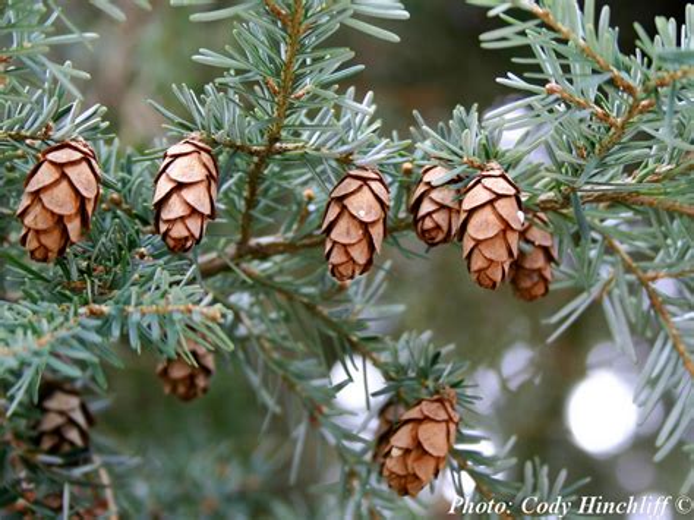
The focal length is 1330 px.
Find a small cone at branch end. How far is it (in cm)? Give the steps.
Pixel: (59, 199)
Edge pixels: (37, 261), (79, 139)
Size in the image = sqrt((79 - 37)**2 + (261 - 139)**2) = 129 px
True size ~ 2.2 cm
Distance = focal length * true size / size in the image = 1330 * 2.2 / 129 = 22.7 cm
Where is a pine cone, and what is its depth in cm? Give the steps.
Pixel: (491, 226)
Edge pixels: (488, 287), (494, 163)
Size in the image = sqrt((494 - 488)**2 + (287 - 163)**2) = 124 px
True size ~ 2.2 cm
Distance = focal length * true size / size in the image = 1330 * 2.2 / 124 = 23.6 cm
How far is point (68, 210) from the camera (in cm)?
22.5
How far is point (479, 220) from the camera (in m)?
0.23
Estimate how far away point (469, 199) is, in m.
0.23
